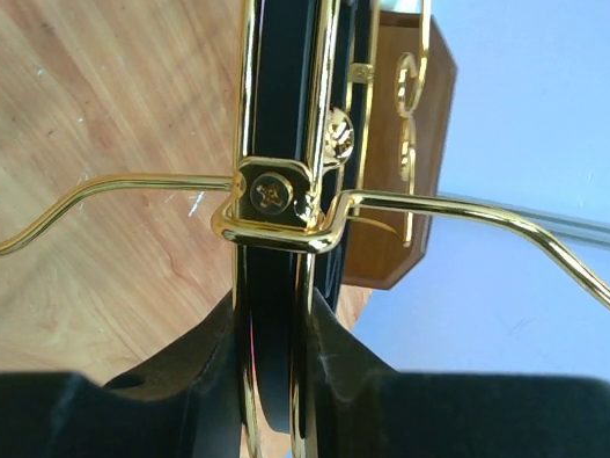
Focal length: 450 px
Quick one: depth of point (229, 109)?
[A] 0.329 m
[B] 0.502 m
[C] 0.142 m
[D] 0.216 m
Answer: [A]
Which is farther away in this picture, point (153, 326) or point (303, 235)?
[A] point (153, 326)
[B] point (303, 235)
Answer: [A]
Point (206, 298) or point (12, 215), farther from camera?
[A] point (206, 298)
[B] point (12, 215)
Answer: [A]
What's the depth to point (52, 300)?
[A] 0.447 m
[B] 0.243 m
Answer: [B]
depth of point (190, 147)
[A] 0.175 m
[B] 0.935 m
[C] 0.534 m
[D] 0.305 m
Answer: [D]
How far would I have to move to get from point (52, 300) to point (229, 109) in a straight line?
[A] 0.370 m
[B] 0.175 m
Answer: [B]
